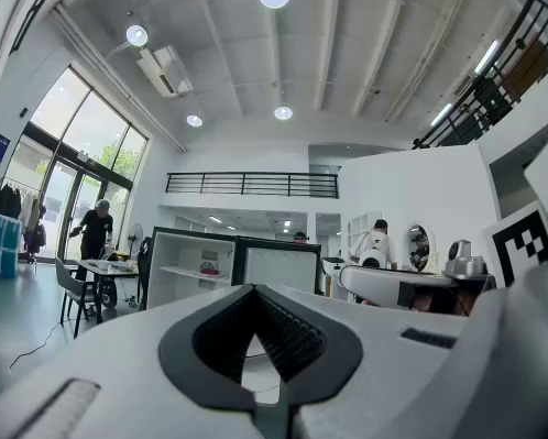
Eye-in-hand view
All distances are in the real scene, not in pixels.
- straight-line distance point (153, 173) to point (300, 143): 15.7 feet
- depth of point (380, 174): 9.8 feet
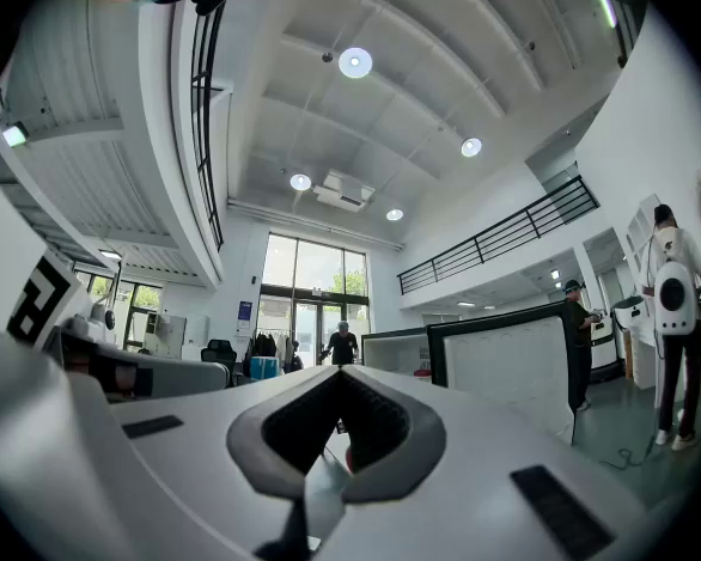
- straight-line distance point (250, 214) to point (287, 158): 5.9 feet
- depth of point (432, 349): 1.5 feet
